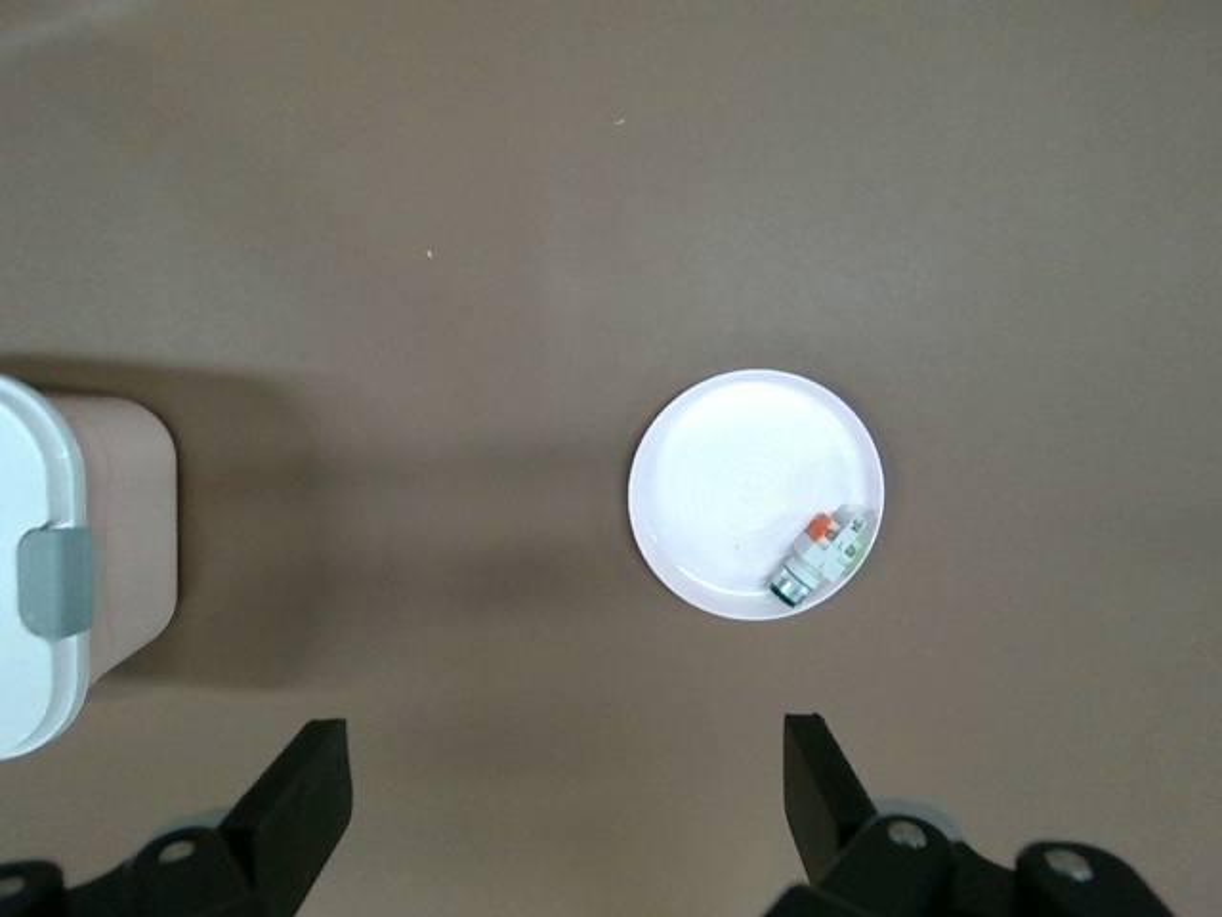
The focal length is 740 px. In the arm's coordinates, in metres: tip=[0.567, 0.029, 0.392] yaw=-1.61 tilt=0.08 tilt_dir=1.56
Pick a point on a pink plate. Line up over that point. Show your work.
Pink plate: at (726, 480)
Where the gripper would land: (636, 481)
Offset right in the image ≈ 0.066 m
Offset up in the image ≈ -0.002 m
Image right, in the arm's axes = (cos(yaw), sin(yaw)) = (cos(-1.61), sin(-1.61)) = (-0.039, -0.999)
Image up, in the arm's axes = (-sin(yaw), cos(yaw)) = (0.999, -0.039)
Move = offset right × image right + offset up × image up = 0.066 × (-0.039, -0.999) + (-0.002) × (0.999, -0.039) = (-0.005, -0.066) m
Target = tip + move = (0.567, 0.029) + (-0.005, -0.066) = (0.562, -0.037) m
Distance to move = √((-0.005)² + (-0.066)²) = 0.066 m
Lined up before moving (within 0.02 m)? 0.066 ≥ 0.02, so no
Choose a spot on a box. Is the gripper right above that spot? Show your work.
Box: at (39, 575)
Where the gripper would land: (636, 481)
Offset right in the image ≈ -0.343 m
Offset up in the image ≈ -0.033 m
Image right, in the arm's axes = (cos(yaw), sin(yaw)) = (cos(-1.61), sin(-1.61)) = (-0.039, -0.999)
Image up, in the arm's axes = (-sin(yaw), cos(yaw)) = (0.999, -0.039)
Move = offset right × image right + offset up × image up = -0.343 × (-0.039, -0.999) + (-0.033) × (0.999, -0.039) = (-0.020, 0.344) m
Target = tip + move = (0.567, 0.029) + (-0.020, 0.344) = (0.547, 0.373) m
Distance to move = √((-0.020)² + 0.344²) = 0.345 m
Lined up (within 0.02 m)? 0.345 ≥ 0.02, so no
